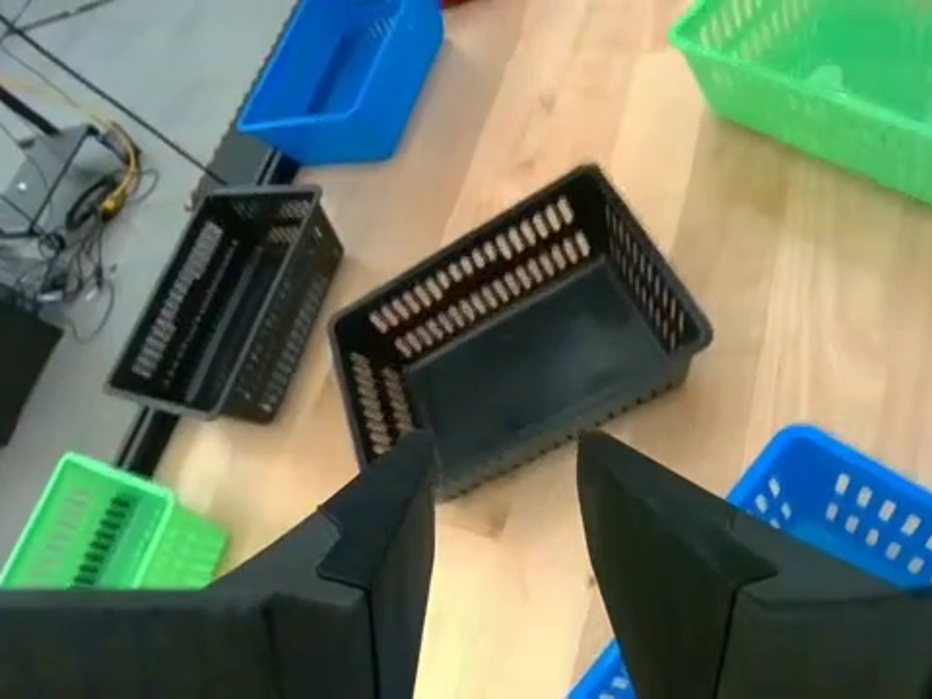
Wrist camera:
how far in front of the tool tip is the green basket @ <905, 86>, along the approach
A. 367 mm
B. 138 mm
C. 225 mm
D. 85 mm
C.
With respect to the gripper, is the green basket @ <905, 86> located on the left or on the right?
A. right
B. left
A.
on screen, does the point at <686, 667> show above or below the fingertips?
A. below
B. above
A.
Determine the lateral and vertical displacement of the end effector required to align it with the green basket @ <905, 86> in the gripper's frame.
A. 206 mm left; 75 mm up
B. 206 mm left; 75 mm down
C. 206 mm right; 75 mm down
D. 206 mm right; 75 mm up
D.
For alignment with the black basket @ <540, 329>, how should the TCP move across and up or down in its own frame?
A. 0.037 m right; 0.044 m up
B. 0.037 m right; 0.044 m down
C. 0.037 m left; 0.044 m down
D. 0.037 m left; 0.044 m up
B.
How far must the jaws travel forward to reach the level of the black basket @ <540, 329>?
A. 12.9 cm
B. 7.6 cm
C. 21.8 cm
C.
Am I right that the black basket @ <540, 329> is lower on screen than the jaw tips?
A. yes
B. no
B.
